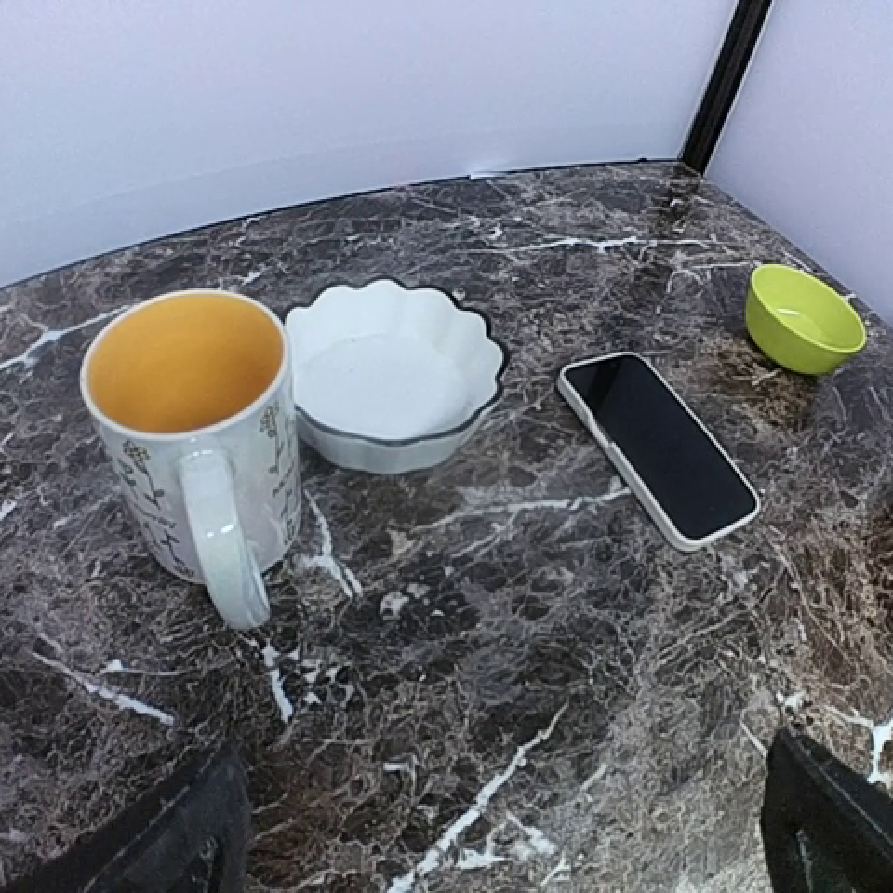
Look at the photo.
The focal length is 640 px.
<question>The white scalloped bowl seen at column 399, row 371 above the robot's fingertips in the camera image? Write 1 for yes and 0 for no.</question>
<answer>1.</answer>
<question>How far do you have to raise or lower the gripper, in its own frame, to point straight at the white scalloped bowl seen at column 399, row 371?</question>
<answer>You'd move 3.0 cm down.</answer>
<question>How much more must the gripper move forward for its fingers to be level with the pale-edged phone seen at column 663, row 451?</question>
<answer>Around 29.8 cm to go.</answer>
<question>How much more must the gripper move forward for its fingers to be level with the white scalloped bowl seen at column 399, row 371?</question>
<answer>Around 32.3 cm to go.</answer>
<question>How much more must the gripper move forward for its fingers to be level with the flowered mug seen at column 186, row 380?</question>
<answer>Around 20.1 cm to go.</answer>
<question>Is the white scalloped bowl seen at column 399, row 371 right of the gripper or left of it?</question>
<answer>That's left.</answer>
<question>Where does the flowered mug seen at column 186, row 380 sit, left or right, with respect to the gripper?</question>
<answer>From what I can see, left.</answer>
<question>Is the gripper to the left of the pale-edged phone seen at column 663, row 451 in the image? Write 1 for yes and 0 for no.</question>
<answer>1</answer>
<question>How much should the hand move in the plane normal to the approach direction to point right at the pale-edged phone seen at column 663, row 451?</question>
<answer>Move 10.3 cm right and 7.4 cm down.</answer>
